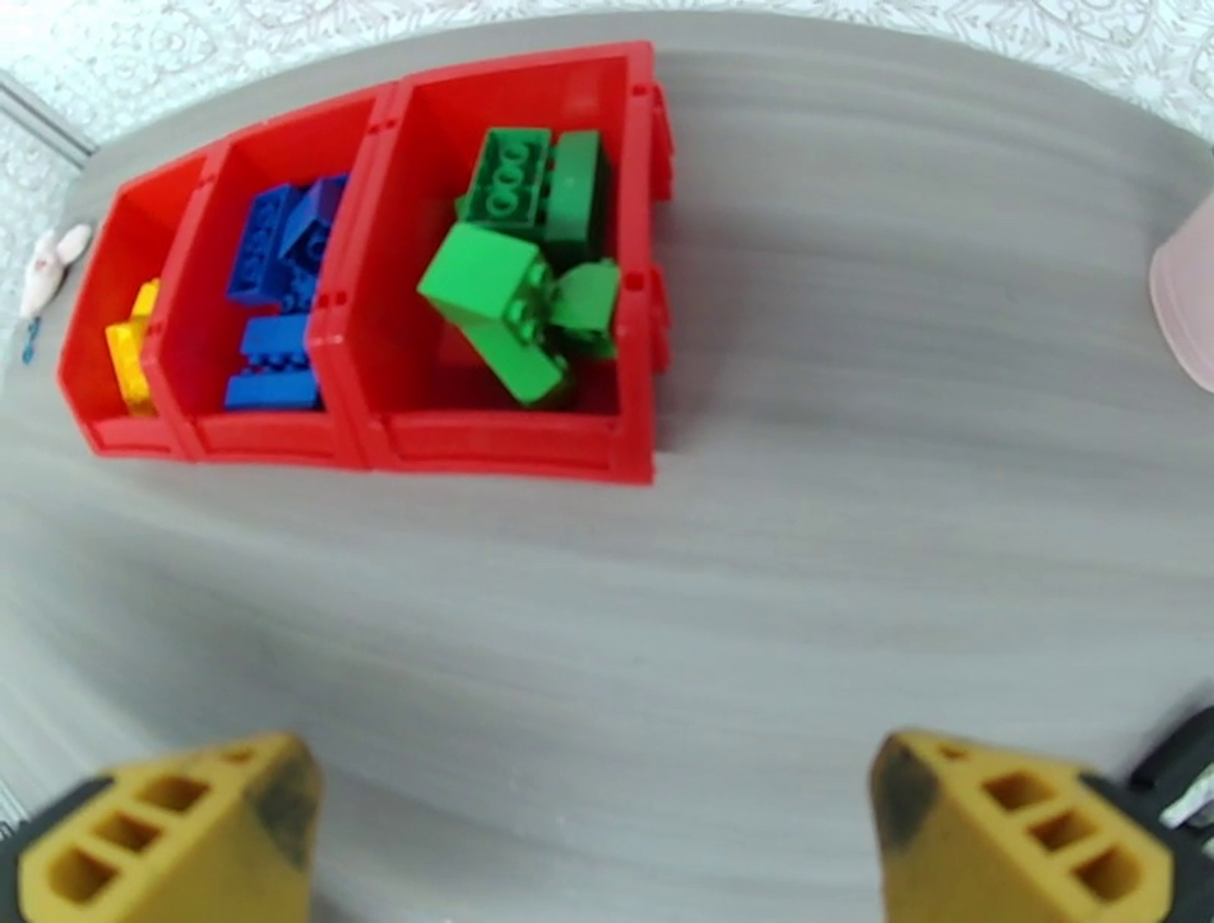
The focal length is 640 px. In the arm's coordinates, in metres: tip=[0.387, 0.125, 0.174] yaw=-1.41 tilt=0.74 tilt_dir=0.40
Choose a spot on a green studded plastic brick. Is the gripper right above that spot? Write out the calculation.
Green studded plastic brick: at (512, 164)
Going straight down, the gripper lands at: (697, 681)
Offset right in the image ~ -0.068 m
Offset up in the image ~ 0.225 m
Image right, in the arm's axes = (cos(yaw), sin(yaw)) = (cos(-1.41), sin(-1.41)) = (0.160, -0.987)
Image up, in the arm's axes = (-sin(yaw), cos(yaw)) = (0.987, 0.160)
Move = offset right * image right + offset up * image up = -0.068 * (0.160, -0.987) + 0.225 * (0.987, 0.160) = (0.211, 0.103) m
New position = tip + move = (0.387, 0.125) + (0.211, 0.103) = (0.598, 0.228) m
Length of the move = sqrt(0.211**2 + 0.103**2) = 0.235 m
Lined up (within 0.02 m)? 0.235 >= 0.02, so no
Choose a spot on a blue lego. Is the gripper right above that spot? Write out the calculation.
Blue lego: at (258, 280)
Going straight down, the gripper lands at: (697, 681)
Offset right in the image ~ -0.203 m
Offset up in the image ~ 0.186 m
Image right, in the arm's axes = (cos(yaw), sin(yaw)) = (cos(-1.41), sin(-1.41)) = (0.160, -0.987)
Image up, in the arm's axes = (-sin(yaw), cos(yaw)) = (0.987, 0.160)
Move = offset right * image right + offset up * image up = -0.203 * (0.160, -0.987) + 0.186 * (0.987, 0.160) = (0.151, 0.230) m
New position = tip + move = (0.387, 0.125) + (0.151, 0.230) = (0.538, 0.355) m
Length of the move = sqrt(0.151**2 + 0.230**2) = 0.275 m
Lined up (within 0.02 m)? 0.275 >= 0.02, so no
